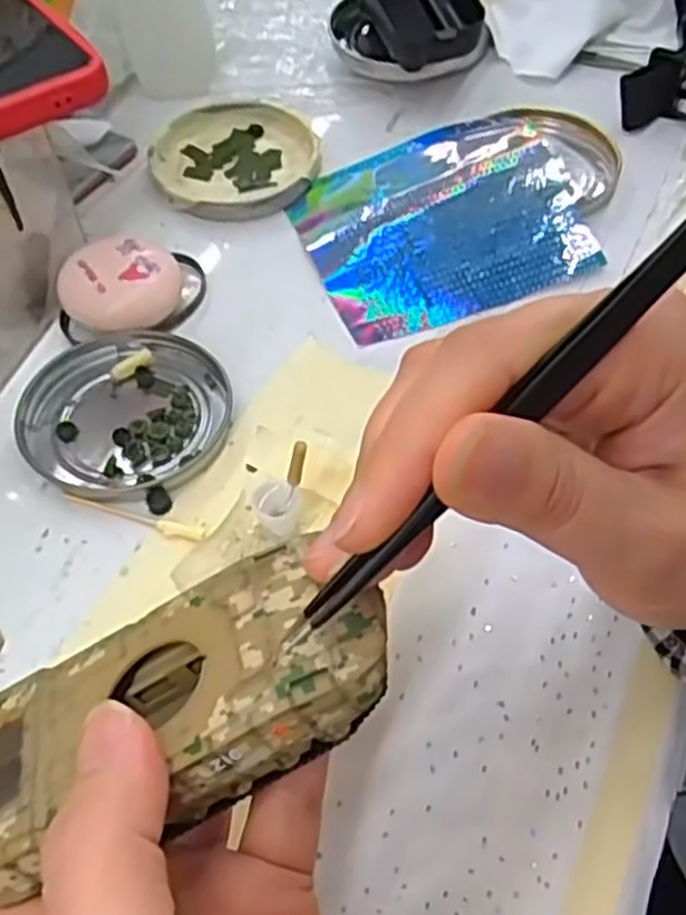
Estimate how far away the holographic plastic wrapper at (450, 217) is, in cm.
37.5
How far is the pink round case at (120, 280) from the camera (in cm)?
33.9
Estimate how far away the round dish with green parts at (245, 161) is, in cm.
39.7
